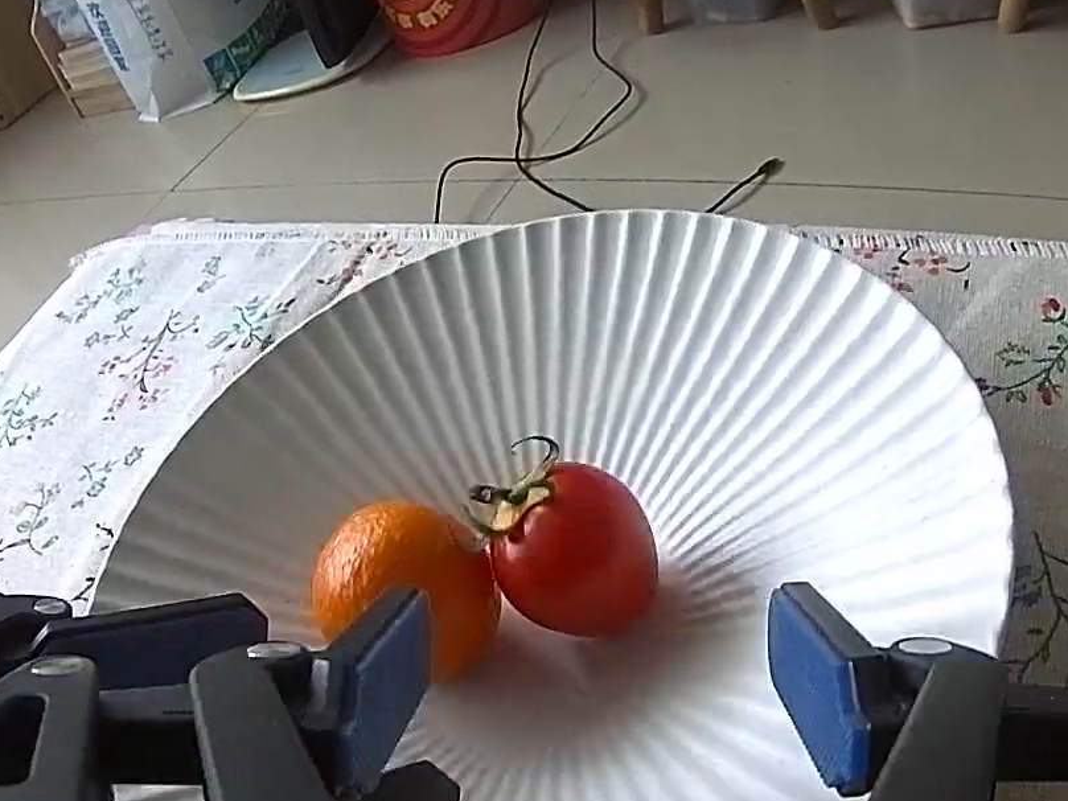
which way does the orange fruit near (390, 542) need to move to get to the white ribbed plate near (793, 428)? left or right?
Right
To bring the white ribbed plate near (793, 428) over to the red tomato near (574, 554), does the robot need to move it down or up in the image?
Down
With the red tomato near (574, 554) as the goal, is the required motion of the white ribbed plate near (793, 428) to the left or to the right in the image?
Left
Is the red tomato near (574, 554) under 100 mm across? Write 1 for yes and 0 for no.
1
